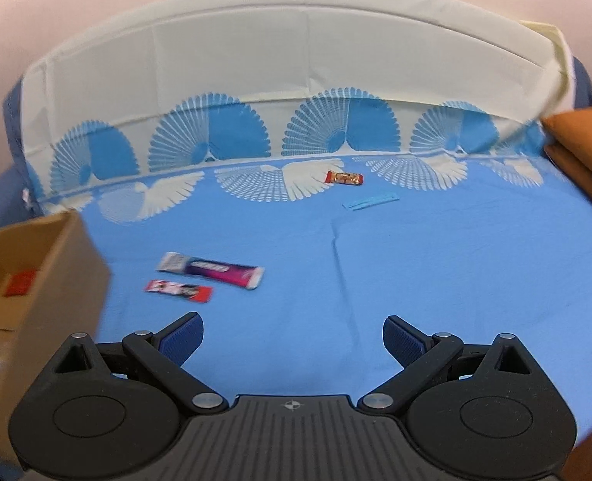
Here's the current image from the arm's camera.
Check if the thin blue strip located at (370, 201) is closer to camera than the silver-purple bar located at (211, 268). no
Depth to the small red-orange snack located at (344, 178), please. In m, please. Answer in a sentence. Looking through the camera, the small red-orange snack located at (344, 178) is about 0.55 m away.
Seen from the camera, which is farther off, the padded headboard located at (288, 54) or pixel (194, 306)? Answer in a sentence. Given the padded headboard located at (288, 54) and pixel (194, 306), the farther one from the lens is the padded headboard located at (288, 54).
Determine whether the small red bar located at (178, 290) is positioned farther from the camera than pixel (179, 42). no
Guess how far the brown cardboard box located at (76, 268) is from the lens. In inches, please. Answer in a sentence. In camera coordinates, the brown cardboard box located at (76, 268) has a depth of 12 in.
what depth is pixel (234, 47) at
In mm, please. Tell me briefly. The distance between the lens and pixel (234, 47) is 488 mm.
